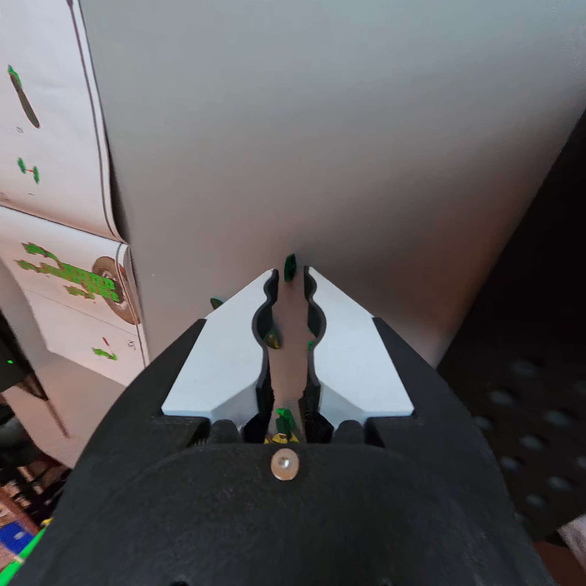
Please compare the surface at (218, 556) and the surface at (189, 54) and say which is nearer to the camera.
surface at (218, 556)

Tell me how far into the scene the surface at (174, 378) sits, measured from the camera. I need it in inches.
2.9

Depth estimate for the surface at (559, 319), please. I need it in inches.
4.0

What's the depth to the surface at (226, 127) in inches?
5.3

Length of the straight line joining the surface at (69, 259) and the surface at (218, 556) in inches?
10.6

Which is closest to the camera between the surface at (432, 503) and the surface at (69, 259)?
surface at (432, 503)

